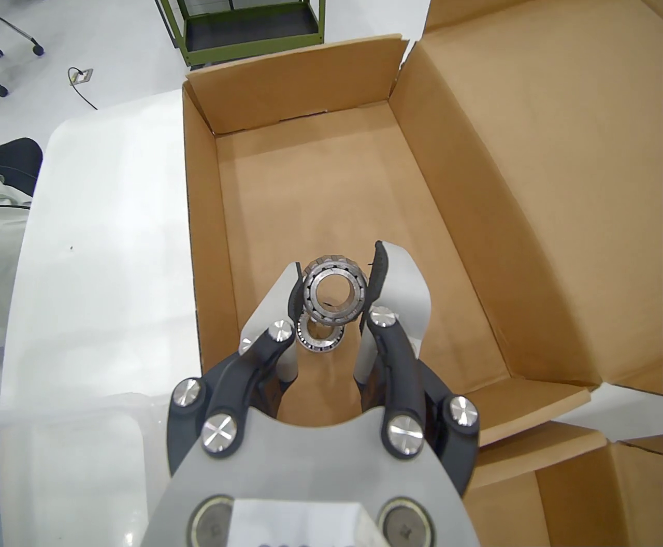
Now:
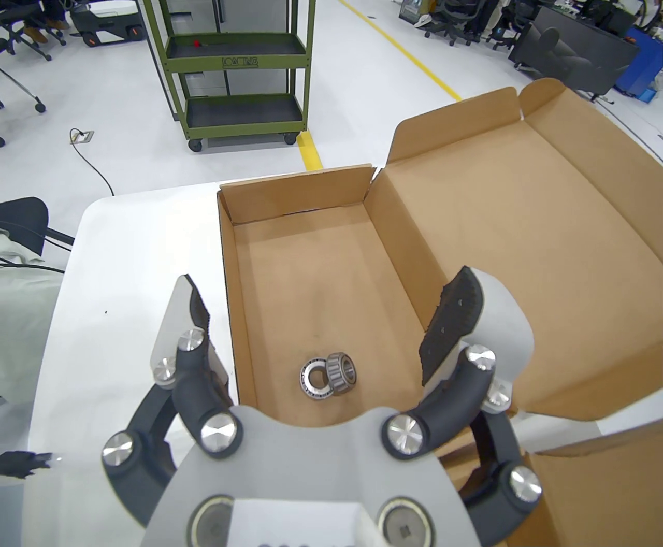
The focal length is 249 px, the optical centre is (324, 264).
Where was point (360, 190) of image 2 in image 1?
[385, 82]
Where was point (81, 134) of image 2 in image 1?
[80, 74]
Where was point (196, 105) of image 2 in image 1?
[195, 26]
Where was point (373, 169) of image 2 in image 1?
[403, 43]
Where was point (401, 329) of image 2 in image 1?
[434, 268]
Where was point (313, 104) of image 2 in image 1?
[330, 13]
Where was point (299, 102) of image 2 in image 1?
[314, 11]
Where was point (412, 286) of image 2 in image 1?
[452, 211]
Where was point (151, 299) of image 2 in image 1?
[120, 230]
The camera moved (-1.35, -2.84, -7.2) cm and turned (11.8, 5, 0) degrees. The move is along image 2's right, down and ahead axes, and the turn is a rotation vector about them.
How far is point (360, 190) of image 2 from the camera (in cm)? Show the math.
Match in image 1: (385, 82)
Lens distortion: too large to triangulate
Depth ≈ 36.1 cm
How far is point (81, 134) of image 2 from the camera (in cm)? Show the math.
Match in image 1: (80, 74)
Lens distortion: too large to triangulate
Depth ≈ 135.9 cm
